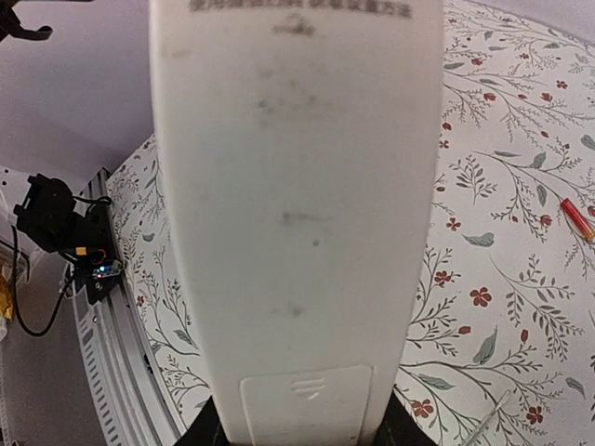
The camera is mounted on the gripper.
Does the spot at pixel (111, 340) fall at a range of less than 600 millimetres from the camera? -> Yes
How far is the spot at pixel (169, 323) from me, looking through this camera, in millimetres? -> 314 millimetres
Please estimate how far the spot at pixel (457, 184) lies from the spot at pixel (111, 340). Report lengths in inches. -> 17.0 inches
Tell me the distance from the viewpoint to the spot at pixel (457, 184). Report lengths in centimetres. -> 26.9 centimetres
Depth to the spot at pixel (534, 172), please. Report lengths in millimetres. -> 241 millimetres
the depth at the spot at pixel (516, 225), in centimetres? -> 22.8 centimetres
